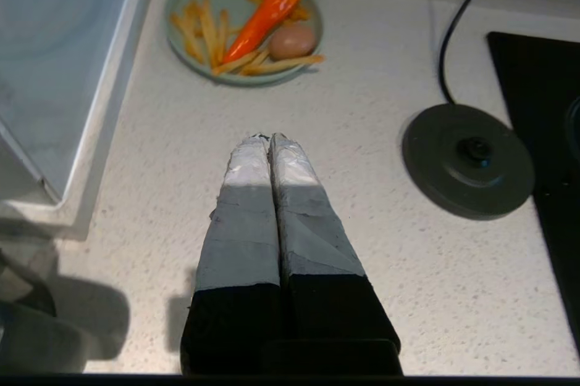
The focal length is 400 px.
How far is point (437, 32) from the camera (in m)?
0.542
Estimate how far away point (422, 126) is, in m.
0.451
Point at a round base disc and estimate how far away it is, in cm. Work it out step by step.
Location: (467, 161)
Edge pixels: (419, 114), (514, 209)
Apparent size = √((514 − 419)² + (209 − 114)²) = 134 px
Actual size ≈ 13.8 cm
Depth = focal length × actual size ÷ apparent size = 400 × 13.8 ÷ 134 = 41.2 cm
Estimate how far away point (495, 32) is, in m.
0.543
